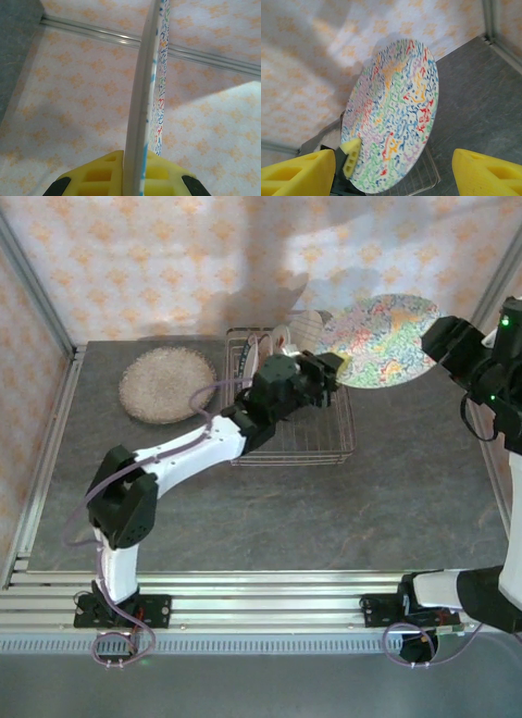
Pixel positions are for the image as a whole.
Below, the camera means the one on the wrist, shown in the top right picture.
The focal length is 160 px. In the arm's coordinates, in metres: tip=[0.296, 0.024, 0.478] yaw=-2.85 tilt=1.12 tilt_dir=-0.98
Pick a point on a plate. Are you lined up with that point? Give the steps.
Plate: pixel (395, 122)
Where the gripper would land, going straight down: (484, 191)
Error right in the picture ≈ -0.057 m
Error up in the picture ≈ 0.074 m
Picture right, in the arm's axes = (cos(yaw), sin(yaw)) = (cos(-2.85), sin(-2.85)) = (-0.958, -0.287)
Picture up, in the arm's axes = (-sin(yaw), cos(yaw)) = (0.287, -0.958)
Move = error right × picture right + error up × picture up = -0.057 × (-0.958, -0.287) + 0.074 × (0.287, -0.958) = (0.076, -0.055) m
Target = tip + move = (0.296, 0.024) + (0.076, -0.055) = (0.372, -0.031) m
Length of the move = √(0.076² + (-0.055)²) = 0.094 m
Lined up (within 0.02 m)? 0.094 ≥ 0.02, so no
